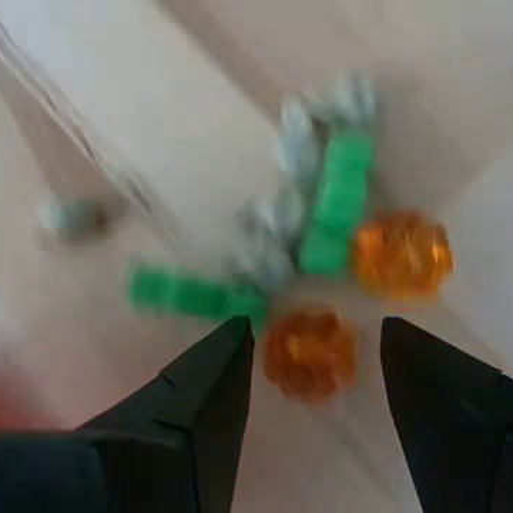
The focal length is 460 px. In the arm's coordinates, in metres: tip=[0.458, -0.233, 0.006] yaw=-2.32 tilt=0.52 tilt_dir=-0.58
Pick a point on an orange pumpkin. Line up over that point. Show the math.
Orange pumpkin: pixel (311, 346)
Going straight down, the gripper lands at: (323, 340)
Error right in the image ≈ -0.003 m
Error up in the image ≈ -0.001 m
Image right, in the arm's axes = (cos(yaw), sin(yaw)) = (cos(-2.32), sin(-2.32)) = (-0.681, -0.732)
Image up, in the arm's axes = (-sin(yaw), cos(yaw)) = (0.732, -0.681)
Move = error right × image right + error up × image up = -0.003 × (-0.681, -0.732) + (-0.001) × (0.732, -0.681) = (0.001, 0.003) m
Target = tip + move = (0.458, -0.233) + (0.001, 0.003) = (0.459, -0.230) m
Length of the move = √(0.001² + 0.003²) = 0.003 m
Lined up before the move (within 0.02 m)? 0.003 < 0.02, so yes
